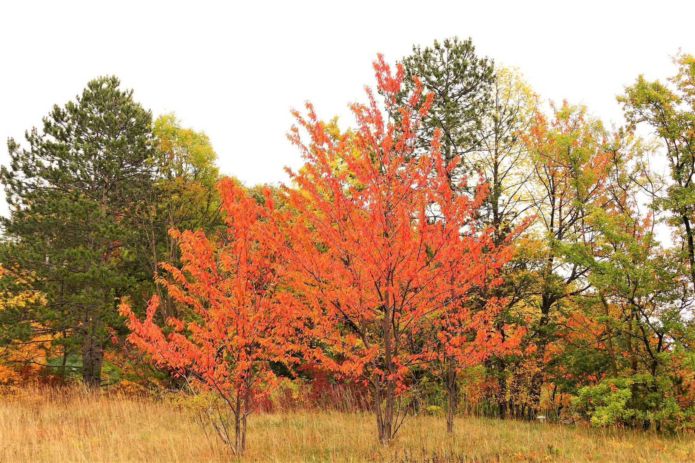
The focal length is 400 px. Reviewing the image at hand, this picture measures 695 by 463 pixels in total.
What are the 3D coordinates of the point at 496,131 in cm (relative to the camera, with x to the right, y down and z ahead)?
(597, -399, 1619)

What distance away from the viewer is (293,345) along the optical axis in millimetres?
7895

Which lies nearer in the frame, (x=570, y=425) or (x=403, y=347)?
(x=403, y=347)

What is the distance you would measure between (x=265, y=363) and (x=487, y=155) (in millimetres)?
12826

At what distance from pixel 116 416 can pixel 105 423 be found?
0.97 metres

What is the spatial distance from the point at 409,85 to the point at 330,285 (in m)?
11.8

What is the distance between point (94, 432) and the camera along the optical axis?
9.79m

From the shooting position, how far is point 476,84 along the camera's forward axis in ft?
54.4

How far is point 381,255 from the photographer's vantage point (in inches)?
273

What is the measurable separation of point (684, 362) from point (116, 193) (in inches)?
812

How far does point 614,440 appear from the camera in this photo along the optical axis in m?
9.71

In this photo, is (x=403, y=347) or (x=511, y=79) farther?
(x=511, y=79)

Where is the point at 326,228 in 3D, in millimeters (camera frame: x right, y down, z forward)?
(-386, -58, 7340)

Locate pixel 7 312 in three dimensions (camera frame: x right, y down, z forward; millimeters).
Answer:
(-12552, 2989, 14945)

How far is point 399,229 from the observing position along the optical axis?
6977 millimetres

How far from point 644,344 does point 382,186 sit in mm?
10504

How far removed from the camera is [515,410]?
1563 cm

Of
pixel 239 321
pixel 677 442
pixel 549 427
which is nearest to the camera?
pixel 239 321

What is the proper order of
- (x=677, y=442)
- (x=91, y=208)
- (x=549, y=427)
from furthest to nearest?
(x=91, y=208) → (x=549, y=427) → (x=677, y=442)

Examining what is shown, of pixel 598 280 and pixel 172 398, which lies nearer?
pixel 598 280

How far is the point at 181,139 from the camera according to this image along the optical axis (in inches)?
677

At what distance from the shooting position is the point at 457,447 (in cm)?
830

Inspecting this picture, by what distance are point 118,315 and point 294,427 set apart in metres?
9.43
